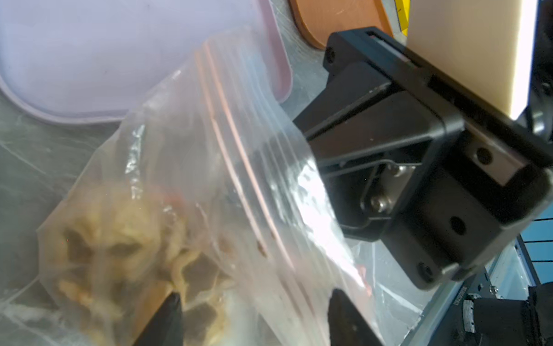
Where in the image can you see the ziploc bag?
[232,148]

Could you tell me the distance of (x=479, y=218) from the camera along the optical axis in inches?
4.62

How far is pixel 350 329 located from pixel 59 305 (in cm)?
14.3

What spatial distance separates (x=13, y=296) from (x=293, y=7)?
32.1cm

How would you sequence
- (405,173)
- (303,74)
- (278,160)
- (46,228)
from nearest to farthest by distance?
(278,160) < (405,173) < (46,228) < (303,74)

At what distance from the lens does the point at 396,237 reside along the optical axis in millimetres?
145

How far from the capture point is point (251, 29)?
27.7cm

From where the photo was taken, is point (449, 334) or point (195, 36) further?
point (449, 334)

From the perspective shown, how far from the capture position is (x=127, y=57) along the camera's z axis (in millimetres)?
194

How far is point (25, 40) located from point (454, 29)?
20.9 cm

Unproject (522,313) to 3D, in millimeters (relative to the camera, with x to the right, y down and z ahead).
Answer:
(267, 139, 375)

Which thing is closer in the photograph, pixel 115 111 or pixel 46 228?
pixel 46 228

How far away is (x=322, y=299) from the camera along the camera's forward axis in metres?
0.100

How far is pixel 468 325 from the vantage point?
1.342ft

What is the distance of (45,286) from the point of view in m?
0.150

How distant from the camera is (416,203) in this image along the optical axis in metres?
0.137

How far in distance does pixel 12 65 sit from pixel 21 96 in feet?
0.055

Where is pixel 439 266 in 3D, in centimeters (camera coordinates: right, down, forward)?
(6.3, 3.3, 13.0)
